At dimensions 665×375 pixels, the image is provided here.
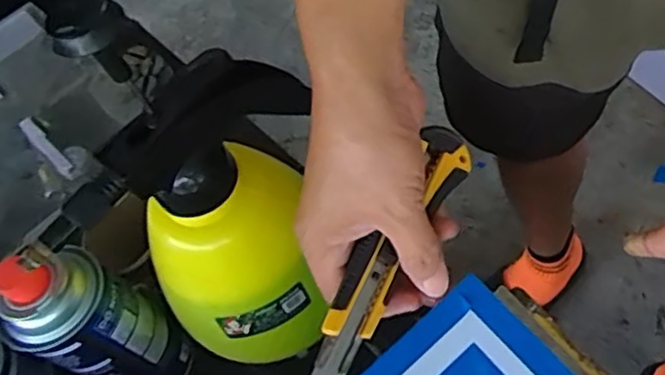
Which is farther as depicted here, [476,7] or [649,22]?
[476,7]

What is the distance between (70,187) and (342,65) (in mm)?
450

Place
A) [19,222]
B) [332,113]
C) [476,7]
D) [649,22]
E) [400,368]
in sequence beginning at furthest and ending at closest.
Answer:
[19,222] → [476,7] → [649,22] → [400,368] → [332,113]

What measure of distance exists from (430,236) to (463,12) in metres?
0.255

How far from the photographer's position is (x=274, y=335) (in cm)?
48.6

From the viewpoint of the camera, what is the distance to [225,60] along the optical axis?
1.241ft

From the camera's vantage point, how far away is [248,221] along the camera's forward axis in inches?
17.16

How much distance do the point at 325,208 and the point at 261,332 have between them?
16.4cm

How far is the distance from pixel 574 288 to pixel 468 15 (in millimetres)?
729

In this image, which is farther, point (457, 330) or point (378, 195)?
point (457, 330)

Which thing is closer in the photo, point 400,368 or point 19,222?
point 400,368

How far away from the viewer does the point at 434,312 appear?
38.0 centimetres

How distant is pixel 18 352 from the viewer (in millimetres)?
451

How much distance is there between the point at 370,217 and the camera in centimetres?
34.5

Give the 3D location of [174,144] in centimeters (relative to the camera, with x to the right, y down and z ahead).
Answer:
(-8.2, -2.4, 37.6)

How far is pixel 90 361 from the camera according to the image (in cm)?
48.4

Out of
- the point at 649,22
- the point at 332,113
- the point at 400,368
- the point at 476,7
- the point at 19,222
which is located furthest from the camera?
the point at 19,222

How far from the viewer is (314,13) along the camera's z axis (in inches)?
13.04

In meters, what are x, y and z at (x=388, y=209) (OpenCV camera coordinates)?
(0.030, 0.011, 0.341)

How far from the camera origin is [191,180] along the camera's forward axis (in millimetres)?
405

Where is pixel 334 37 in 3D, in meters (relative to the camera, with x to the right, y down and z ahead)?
(0.002, -0.074, 0.330)

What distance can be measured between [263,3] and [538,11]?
3.771ft

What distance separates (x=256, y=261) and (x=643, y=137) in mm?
1006
